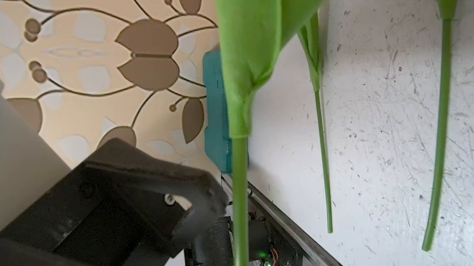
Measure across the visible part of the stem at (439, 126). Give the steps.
Physical size: about 16.2 cm
Edges: (429, 250), (449, 19)
Size in the image = sqrt((449 - 429)^2 + (250 - 19)^2) = 232 px
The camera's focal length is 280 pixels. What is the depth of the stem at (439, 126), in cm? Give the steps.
Depth = focal length * physical size / size in the image = 280 * 16.2 / 232 = 19.6 cm
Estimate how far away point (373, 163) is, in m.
0.270
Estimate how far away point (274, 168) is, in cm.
46.9
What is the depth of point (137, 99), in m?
0.678
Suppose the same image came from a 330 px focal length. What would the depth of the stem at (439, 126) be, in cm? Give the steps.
Depth = focal length * physical size / size in the image = 330 * 16.2 / 232 = 23.0 cm
